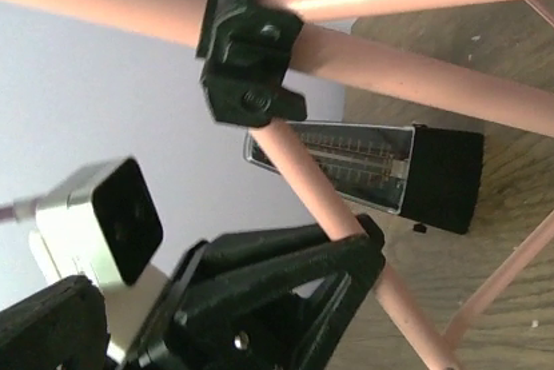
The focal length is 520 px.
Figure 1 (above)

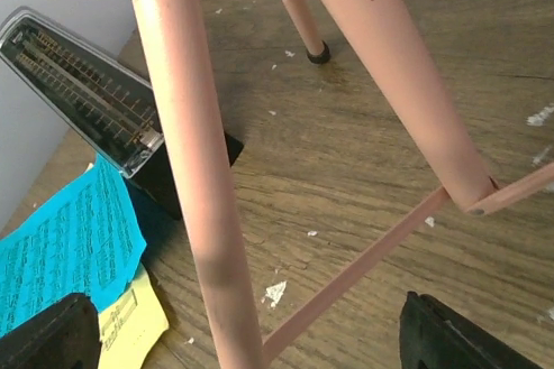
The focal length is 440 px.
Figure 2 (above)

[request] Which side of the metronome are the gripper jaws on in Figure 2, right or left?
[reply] Right
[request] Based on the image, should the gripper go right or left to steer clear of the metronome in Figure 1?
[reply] Left
